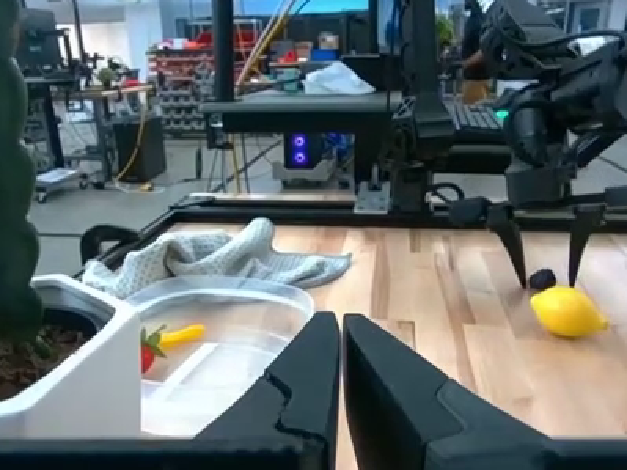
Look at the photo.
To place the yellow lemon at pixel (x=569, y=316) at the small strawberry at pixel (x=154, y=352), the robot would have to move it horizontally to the left in the image.
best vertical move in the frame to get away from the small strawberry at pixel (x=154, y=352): up
